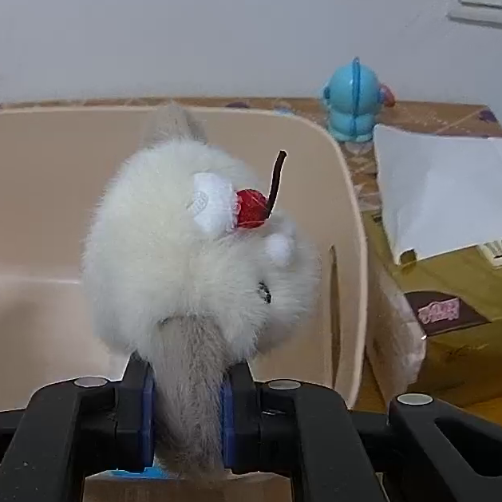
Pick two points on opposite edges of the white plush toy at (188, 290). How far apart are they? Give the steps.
Physical size ≈ 4.9 cm
Edges: (88, 235), (280, 342)
Apparent size = √((280 − 88)² + (342 − 235)²) = 220 px
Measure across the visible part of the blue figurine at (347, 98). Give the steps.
Physical size ≈ 5.0 cm
Edges: (326, 85), (376, 117)
Apparent size = √((376 − 326)² + (117 − 85)²) = 59 px
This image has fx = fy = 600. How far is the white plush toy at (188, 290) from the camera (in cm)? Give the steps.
Depth = focal length × physical size ÷ apparent size = 600 × 4.9 ÷ 220 = 13.4 cm
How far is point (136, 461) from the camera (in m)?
0.092
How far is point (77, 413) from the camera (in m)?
0.086
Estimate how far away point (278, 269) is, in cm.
12.8
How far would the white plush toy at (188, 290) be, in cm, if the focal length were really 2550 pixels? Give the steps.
Depth = focal length × physical size ÷ apparent size = 2550 × 4.9 ÷ 220 = 56.8 cm
